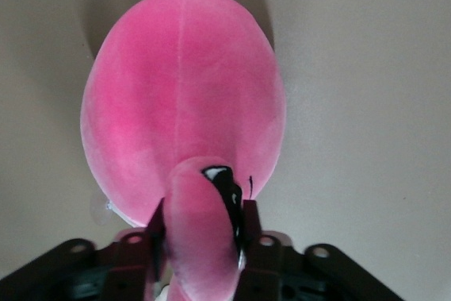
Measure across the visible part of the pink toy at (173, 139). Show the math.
Real size ≈ 11.8 cm
Edge pixels: (81, 109), (271, 172)
Apparent size = √((271 - 81)² + (172 - 109)²) = 200 px
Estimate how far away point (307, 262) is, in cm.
11.1
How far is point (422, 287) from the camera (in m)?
0.458
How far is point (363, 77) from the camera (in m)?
0.252
